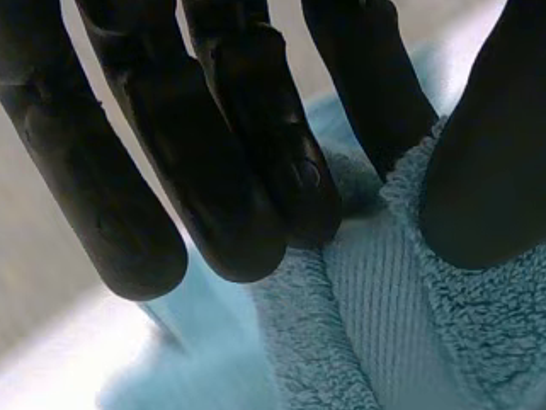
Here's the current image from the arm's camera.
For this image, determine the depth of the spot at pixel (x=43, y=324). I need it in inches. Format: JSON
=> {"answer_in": 26}
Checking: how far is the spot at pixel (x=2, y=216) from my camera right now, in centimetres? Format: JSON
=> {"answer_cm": 66}
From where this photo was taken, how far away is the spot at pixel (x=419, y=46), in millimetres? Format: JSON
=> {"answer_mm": 772}
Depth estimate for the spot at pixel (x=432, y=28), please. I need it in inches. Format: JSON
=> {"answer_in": 31}
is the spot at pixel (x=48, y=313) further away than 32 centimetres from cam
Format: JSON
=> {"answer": true}
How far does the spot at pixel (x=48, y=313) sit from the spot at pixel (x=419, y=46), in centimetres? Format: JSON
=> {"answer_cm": 49}
